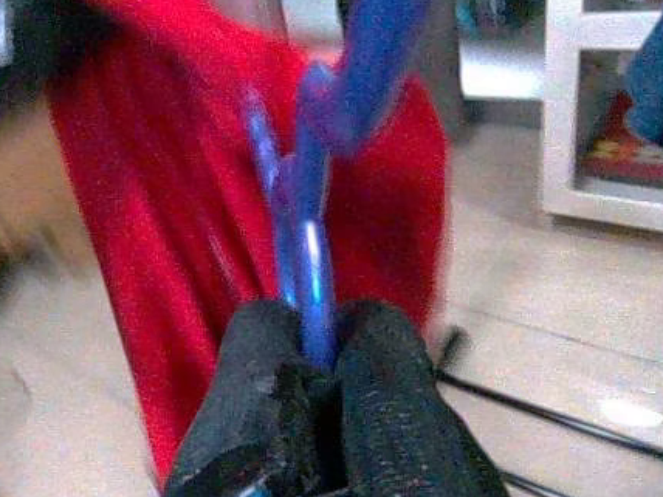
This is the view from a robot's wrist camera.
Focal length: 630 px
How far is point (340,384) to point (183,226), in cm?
Somewhere around 8.0 centimetres.
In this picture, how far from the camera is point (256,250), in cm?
It's 13.1 centimetres away.
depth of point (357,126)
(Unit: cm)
Somewhere near 6.7 centimetres.
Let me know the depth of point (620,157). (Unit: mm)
That's 1228 millimetres.
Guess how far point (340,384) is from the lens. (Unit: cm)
Somewhere near 7.3 centimetres.
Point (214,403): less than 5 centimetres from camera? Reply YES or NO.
NO.
